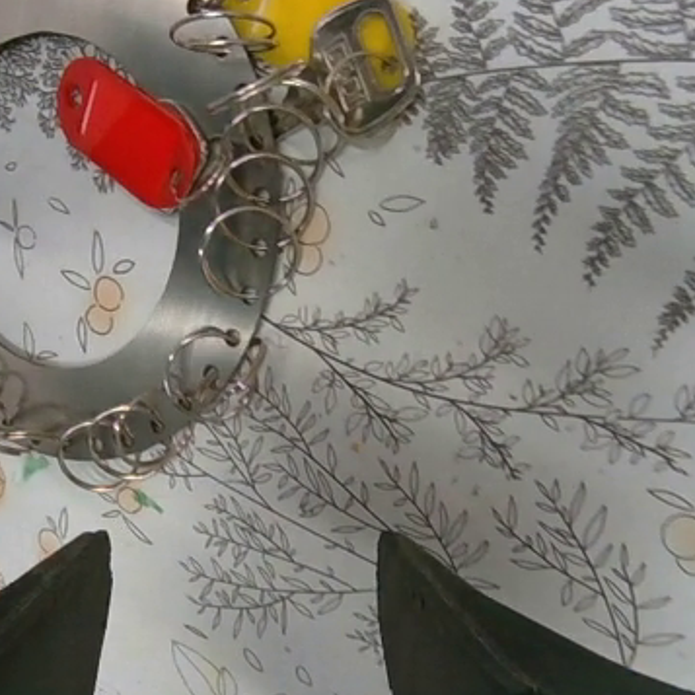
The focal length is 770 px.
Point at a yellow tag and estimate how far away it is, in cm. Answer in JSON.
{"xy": [292, 2], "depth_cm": 16.3}
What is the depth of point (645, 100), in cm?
14.1
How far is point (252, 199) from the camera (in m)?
0.18
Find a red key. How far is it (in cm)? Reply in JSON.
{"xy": [127, 131], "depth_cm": 18.5}
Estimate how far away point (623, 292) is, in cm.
15.0
